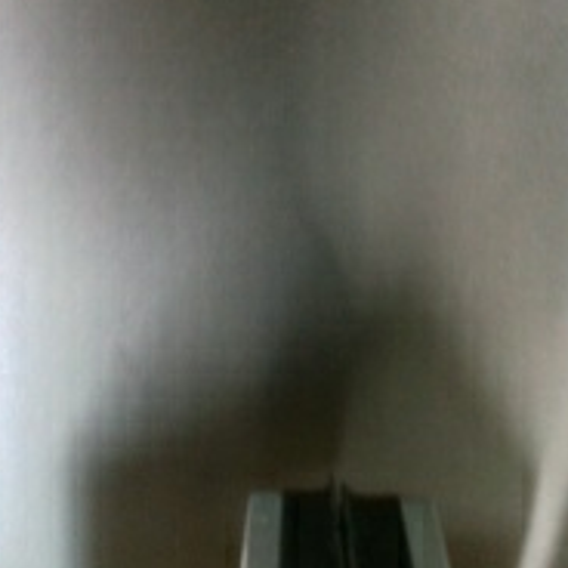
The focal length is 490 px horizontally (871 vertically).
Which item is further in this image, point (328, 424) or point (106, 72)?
point (328, 424)

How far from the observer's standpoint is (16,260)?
0.081 meters

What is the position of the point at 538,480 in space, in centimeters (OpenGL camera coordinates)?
(5.4, -2.3, -10.2)

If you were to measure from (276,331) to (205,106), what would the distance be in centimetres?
2.6

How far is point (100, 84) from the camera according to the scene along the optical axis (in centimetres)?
7.3

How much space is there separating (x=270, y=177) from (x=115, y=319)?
0.030 metres

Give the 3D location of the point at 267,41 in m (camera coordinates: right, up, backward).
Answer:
(-0.003, 0.020, -0.073)

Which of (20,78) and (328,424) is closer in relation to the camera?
(20,78)

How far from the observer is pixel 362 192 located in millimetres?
81

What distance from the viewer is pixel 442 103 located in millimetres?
77

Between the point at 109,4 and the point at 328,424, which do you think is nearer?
the point at 109,4

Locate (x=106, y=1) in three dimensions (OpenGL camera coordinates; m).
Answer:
(-0.025, 0.022, -0.070)

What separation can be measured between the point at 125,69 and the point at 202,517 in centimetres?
5.2

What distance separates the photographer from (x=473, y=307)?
0.290 ft

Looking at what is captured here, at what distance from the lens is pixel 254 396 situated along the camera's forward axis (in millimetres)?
91

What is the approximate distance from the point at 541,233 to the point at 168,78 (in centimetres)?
6.5

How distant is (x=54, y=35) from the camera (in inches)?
2.78

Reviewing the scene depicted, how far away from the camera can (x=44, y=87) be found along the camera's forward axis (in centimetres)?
7.3

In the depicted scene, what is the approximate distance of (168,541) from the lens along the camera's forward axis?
0.328ft
